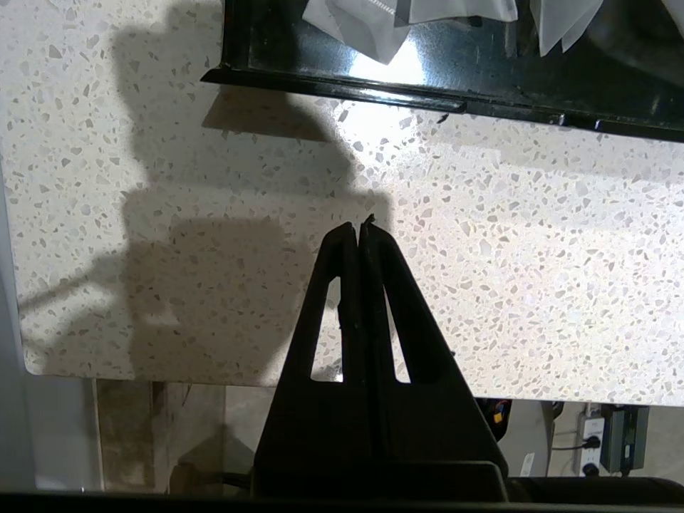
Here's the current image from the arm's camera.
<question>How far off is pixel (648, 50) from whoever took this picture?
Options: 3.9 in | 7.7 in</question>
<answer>7.7 in</answer>
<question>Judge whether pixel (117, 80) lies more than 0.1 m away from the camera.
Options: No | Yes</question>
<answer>Yes</answer>
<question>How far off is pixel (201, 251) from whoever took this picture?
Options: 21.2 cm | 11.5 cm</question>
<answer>21.2 cm</answer>
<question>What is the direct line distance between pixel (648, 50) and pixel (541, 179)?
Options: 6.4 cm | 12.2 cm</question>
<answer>6.4 cm</answer>
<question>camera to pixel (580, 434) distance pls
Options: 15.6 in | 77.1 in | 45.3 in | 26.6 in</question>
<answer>45.3 in</answer>
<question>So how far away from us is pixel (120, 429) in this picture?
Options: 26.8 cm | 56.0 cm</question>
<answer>56.0 cm</answer>
